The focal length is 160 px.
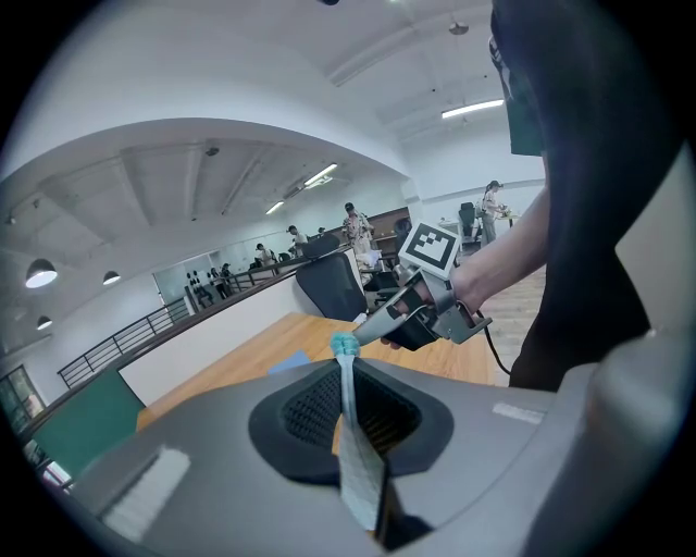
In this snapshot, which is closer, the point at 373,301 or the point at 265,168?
the point at 373,301

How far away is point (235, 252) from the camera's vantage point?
196.24 inches

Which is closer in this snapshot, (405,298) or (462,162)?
(405,298)

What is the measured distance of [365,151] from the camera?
2.032 metres

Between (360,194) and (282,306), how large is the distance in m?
4.556

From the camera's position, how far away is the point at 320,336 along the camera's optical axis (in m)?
0.659

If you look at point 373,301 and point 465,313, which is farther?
point 373,301

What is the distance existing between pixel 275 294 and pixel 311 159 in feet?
14.208

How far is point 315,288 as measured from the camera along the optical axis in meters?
1.032

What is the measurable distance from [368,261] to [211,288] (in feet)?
17.187

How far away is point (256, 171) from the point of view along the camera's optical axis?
3.430 meters

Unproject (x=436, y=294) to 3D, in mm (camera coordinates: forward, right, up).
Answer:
(171, 100, -20)

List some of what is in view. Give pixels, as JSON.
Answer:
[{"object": "pouch", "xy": [355, 440]}]

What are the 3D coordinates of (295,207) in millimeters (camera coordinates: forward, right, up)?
(5398, -1866, 2468)

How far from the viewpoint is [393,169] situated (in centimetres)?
282.3

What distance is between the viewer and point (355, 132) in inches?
74.31

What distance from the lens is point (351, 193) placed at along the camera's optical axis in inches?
183.95
